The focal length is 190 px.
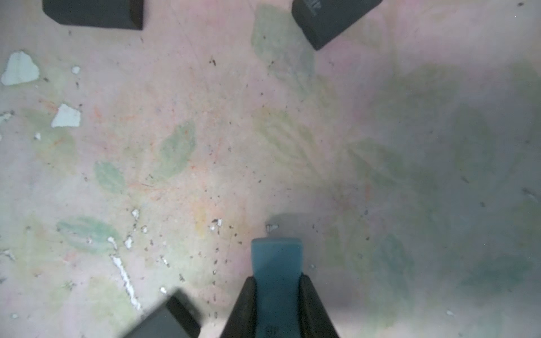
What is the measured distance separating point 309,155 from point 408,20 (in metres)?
0.090

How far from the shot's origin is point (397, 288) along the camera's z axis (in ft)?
0.362

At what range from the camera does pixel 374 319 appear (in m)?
0.110

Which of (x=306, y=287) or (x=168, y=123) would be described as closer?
(x=306, y=287)

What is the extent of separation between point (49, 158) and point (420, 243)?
0.216 metres

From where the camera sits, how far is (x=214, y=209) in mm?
108

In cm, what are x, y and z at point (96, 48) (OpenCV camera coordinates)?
(-9.9, -6.6, 10.6)

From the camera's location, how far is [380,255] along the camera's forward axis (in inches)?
4.32

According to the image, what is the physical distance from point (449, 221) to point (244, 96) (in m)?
0.135

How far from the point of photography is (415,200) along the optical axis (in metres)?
0.109

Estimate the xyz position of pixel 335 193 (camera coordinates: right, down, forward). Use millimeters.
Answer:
(36, 10, 109)

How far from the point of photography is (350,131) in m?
0.108

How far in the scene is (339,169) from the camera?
0.108 m

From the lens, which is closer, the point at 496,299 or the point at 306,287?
the point at 306,287

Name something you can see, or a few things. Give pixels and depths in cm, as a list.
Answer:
- blue eraser [277,263]: 8.7 cm

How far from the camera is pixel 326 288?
0.110 metres

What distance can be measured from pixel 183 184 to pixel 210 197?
16 mm
